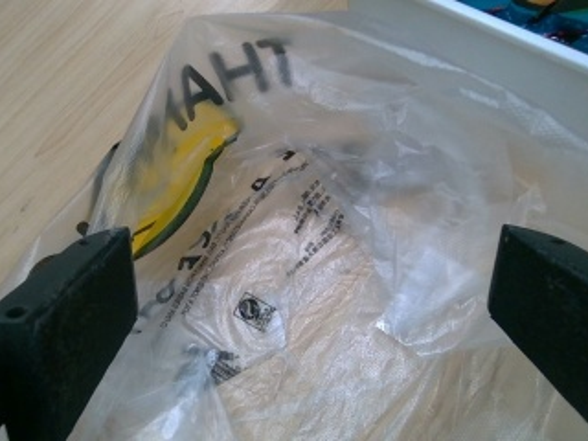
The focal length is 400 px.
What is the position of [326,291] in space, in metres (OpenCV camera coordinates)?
(0.017, 0.038, 0.213)

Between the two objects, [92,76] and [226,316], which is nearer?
[226,316]

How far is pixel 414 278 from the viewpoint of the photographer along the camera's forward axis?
205 mm

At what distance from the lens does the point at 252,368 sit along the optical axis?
0.21 meters

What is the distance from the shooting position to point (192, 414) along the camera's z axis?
20.2 cm

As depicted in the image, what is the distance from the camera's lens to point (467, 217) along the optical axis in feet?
0.66

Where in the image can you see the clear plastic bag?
[357, 239]

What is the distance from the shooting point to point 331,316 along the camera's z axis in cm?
20.9

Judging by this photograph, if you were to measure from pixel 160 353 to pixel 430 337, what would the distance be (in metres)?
0.14

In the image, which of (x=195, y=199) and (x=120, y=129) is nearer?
(x=195, y=199)

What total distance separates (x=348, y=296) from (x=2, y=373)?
6.69 inches

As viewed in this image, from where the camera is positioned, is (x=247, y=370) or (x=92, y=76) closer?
(x=247, y=370)

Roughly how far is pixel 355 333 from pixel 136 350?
11.8 cm

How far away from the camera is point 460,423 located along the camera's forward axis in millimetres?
184

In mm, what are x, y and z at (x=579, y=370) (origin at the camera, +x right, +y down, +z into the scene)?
(52, 27, 76)

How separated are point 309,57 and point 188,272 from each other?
0.13m

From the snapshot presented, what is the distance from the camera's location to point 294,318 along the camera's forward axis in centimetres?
21.1

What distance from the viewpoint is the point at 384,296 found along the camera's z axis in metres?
0.21
